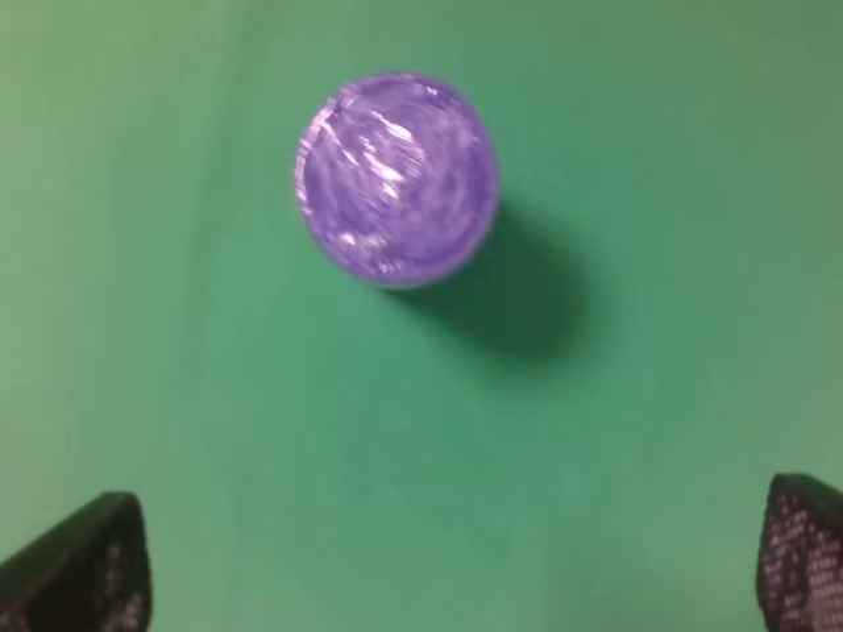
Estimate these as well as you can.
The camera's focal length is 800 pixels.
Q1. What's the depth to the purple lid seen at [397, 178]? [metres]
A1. Depth: 0.24 metres.

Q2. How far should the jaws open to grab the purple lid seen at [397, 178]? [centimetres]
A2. It measures about 6 centimetres.

